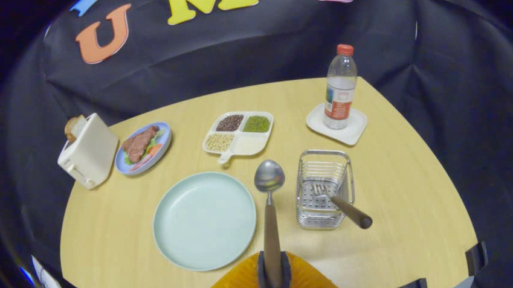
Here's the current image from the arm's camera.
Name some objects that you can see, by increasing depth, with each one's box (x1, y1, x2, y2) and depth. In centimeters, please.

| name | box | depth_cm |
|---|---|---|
| metal wire basket | [296, 150, 355, 229] | 31.6 |
| plastic bottle | [324, 44, 357, 129] | 31.7 |
| blue plate | [153, 172, 256, 271] | 32.4 |
| white divided dish | [306, 104, 367, 146] | 42.9 |
| white divided dish | [202, 111, 274, 164] | 43.7 |
| blue plate | [114, 122, 172, 176] | 46.8 |

